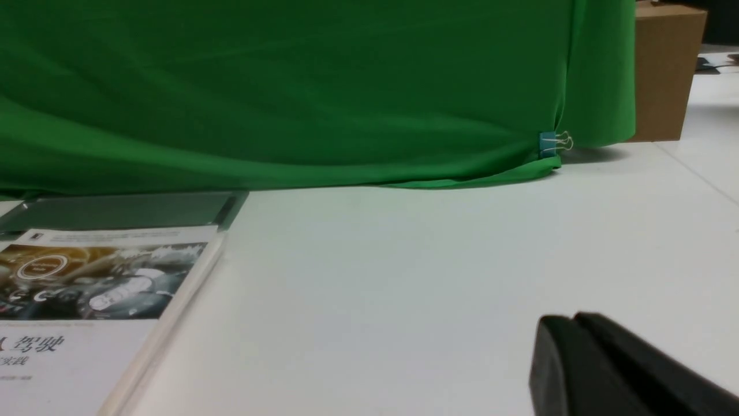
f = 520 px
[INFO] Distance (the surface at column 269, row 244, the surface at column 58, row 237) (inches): 7.1
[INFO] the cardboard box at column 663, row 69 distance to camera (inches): 22.0
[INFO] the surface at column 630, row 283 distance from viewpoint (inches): 14.5
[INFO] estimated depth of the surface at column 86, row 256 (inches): 16.6
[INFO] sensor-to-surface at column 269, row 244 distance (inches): 17.6
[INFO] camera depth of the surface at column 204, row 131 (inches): 20.8
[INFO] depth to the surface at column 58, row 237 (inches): 17.7
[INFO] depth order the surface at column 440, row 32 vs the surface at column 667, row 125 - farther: surface at column 667, row 125
